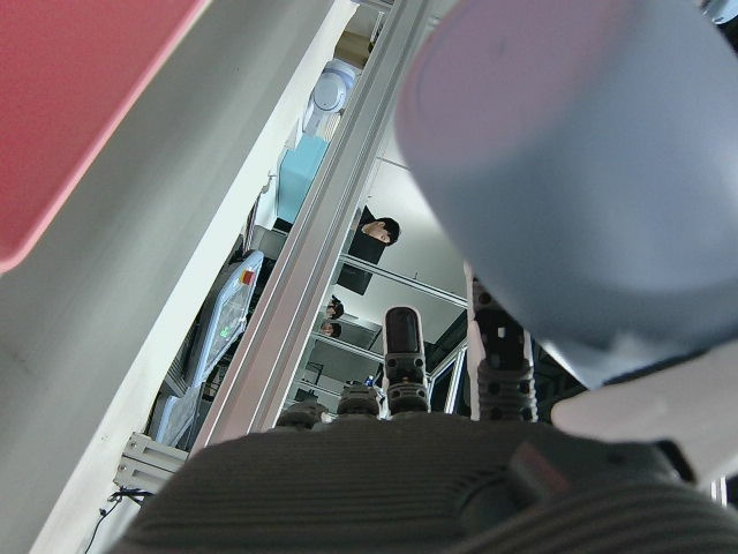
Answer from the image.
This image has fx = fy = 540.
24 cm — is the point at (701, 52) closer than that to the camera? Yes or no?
yes
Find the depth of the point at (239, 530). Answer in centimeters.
7.6 cm
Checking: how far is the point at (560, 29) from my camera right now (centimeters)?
11.8 cm
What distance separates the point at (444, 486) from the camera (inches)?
3.2 in
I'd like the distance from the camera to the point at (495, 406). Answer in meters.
0.162 m
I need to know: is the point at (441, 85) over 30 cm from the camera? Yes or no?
no
